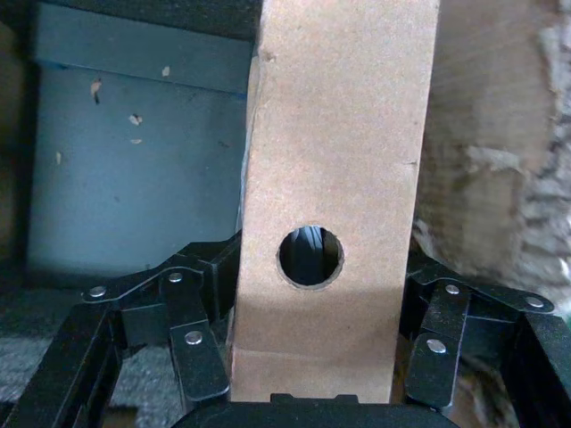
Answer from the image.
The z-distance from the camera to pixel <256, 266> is 12 centimeters.
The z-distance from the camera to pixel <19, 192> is 31 centimeters.
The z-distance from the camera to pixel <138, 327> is 11 centimeters.
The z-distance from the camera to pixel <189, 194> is 33 centimeters.
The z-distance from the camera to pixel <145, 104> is 31 centimeters.
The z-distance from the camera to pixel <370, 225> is 11 centimeters.
